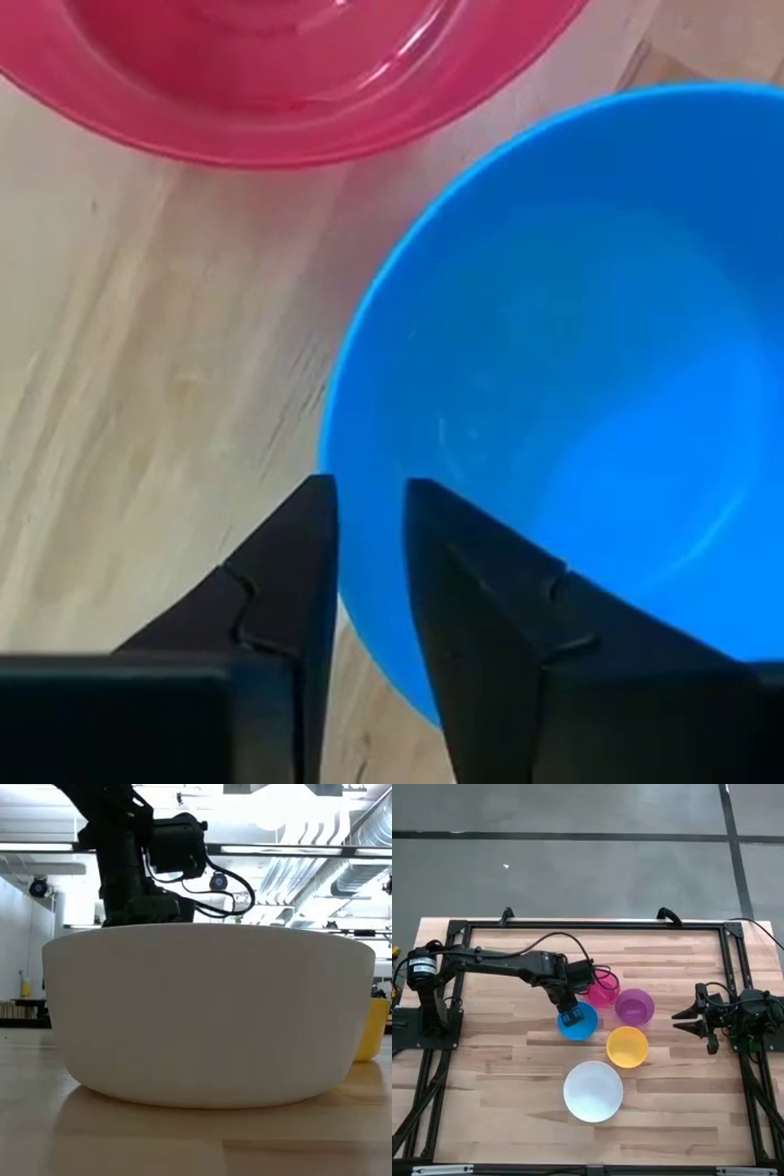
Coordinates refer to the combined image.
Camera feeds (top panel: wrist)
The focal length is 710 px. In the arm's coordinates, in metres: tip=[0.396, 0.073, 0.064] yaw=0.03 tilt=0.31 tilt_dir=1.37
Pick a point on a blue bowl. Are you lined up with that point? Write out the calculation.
Blue bowl: pixel (652, 415)
Going straight down, the gripper lands at: (355, 496)
Offset right in the image ≈ 0.070 m
Offset up in the image ≈ 0.013 m
Image right, in the arm's axes = (cos(yaw), sin(yaw)) = (cos(0.03), sin(0.03)) = (1.000, 0.030)
Image up, in the arm's axes = (-sin(yaw), cos(yaw)) = (-0.030, 1.000)
Move = offset right · image right + offset up · image up = 0.070 · (1.000, 0.030) + 0.013 · (-0.030, 1.000) = (0.070, 0.015) m
Goal = tip + move = (0.396, 0.073) + (0.070, 0.015) = (0.466, 0.088) m
Length of the move = √(0.070² + 0.015²) = 0.072 m
Lined up (within 0.02 m)? 0.072 ≥ 0.02, so no
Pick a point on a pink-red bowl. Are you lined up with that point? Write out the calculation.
Pink-red bowl: pixel (258, 64)
Going straight down, the gripper lands at: (355, 496)
Offset right in the image ≈ -0.018 m
Offset up in the image ≈ 0.089 m
Image right, in the arm's axes = (cos(yaw), sin(yaw)) = (cos(0.03), sin(0.03)) = (1.000, 0.030)
Image up, in the arm's axes = (-sin(yaw), cos(yaw)) = (-0.030, 1.000)
Move = offset right · image right + offset up · image up = -0.018 · (1.000, 0.030) + 0.089 · (-0.030, 1.000) = (-0.021, 0.088) m
Goal = tip + move = (0.396, 0.073) + (-0.021, 0.088) = (0.375, 0.161) m
Length of the move = √((-0.021)² + 0.088²) = 0.090 m
Lined up (within 0.02 m)? 0.090 ≥ 0.02, so no
